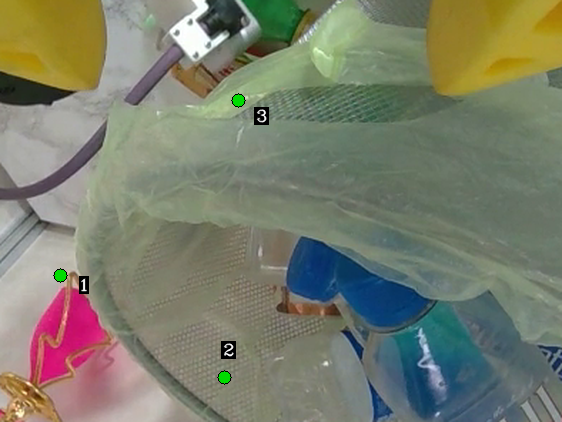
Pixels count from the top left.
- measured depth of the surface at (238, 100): 0.225 m
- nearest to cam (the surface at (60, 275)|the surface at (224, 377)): the surface at (224, 377)
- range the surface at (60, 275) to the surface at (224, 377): 0.606 m
